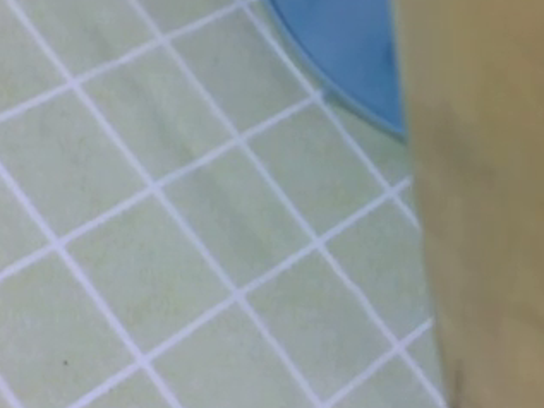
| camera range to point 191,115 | 344 millimetres. |
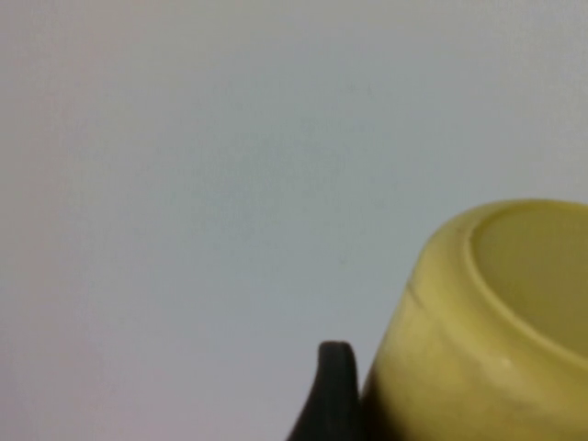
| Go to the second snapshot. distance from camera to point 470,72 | 335 millimetres. |
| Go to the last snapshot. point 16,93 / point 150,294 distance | 182 millimetres. |
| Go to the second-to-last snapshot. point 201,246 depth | 327 millimetres. |
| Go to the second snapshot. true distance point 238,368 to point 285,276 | 85 millimetres. |
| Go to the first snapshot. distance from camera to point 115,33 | 347 millimetres. |
